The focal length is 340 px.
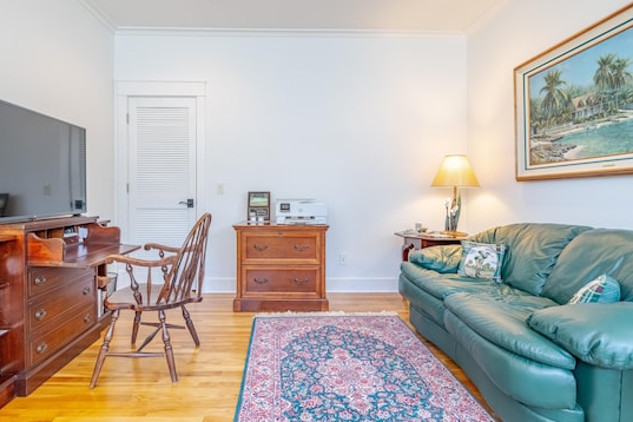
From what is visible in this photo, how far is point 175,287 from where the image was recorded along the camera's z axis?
1.97m

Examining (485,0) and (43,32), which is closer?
(43,32)

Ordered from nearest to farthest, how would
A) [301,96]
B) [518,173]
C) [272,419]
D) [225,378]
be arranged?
1. [272,419]
2. [225,378]
3. [518,173]
4. [301,96]

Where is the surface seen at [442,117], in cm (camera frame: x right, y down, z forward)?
(133, -100, 360)

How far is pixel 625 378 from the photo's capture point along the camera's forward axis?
119 cm

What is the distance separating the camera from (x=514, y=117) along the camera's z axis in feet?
9.43

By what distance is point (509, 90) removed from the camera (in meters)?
2.95

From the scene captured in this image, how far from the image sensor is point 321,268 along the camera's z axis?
3.01 metres

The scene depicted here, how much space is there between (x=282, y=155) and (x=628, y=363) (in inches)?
115

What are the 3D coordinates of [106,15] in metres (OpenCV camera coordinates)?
(-2.00, -1.86, 3.00)

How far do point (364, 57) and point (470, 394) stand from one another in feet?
10.1

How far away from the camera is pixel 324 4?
2.91 m

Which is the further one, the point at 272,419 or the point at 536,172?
the point at 536,172

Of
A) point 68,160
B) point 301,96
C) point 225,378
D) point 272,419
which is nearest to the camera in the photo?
point 272,419

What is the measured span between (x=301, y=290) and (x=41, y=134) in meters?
2.23

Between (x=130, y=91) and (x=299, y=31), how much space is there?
1.86m

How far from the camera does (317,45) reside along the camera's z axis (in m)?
3.44

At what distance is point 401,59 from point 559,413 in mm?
3220

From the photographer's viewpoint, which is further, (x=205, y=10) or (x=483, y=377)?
(x=205, y=10)

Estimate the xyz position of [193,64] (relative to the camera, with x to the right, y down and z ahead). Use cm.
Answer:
(-128, -152, 334)

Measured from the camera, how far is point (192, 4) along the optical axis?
2834 millimetres

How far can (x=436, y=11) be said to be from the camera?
10.2 ft

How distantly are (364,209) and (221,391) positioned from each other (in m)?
2.29
